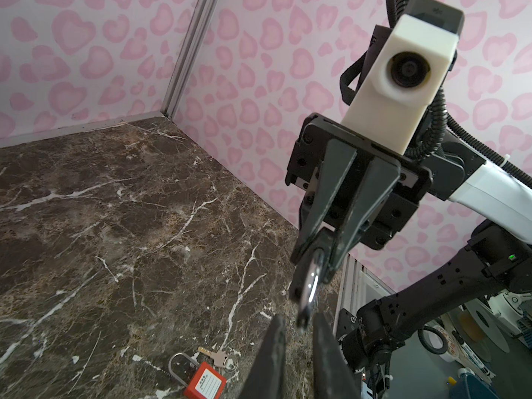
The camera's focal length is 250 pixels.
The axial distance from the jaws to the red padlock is 0.13 metres.
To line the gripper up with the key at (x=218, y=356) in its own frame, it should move 0.13 metres left and 0.33 metres down.
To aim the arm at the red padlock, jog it 0.13 metres left and 0.31 metres down.
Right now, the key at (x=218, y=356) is 0.40 metres from the gripper tips.
